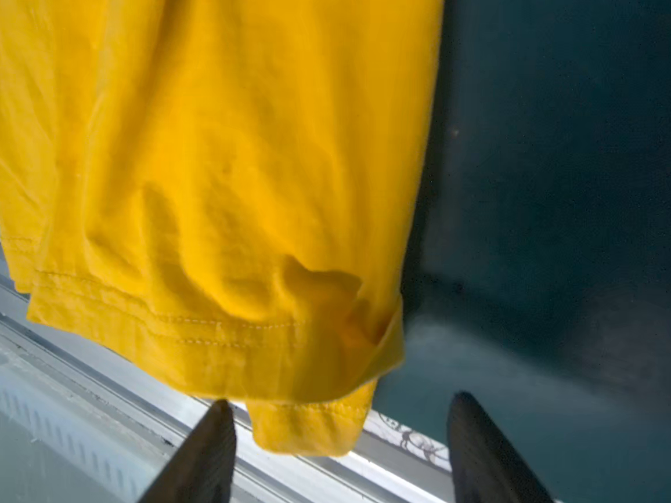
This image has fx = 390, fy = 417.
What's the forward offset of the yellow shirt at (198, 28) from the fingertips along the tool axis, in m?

0.062 metres

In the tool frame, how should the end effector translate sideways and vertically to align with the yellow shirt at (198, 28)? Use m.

left by 0.037 metres, up by 0.079 metres

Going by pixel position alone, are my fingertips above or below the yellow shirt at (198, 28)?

below

